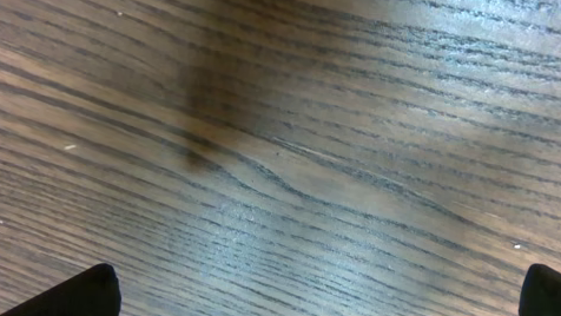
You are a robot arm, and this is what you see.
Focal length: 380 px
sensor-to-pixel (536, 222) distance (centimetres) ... 11.1
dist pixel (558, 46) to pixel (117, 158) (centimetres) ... 13.2
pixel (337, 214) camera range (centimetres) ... 12.1
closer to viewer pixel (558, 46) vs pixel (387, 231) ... pixel (558, 46)
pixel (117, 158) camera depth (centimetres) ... 12.7
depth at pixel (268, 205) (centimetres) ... 12.4
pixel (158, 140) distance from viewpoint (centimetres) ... 12.2
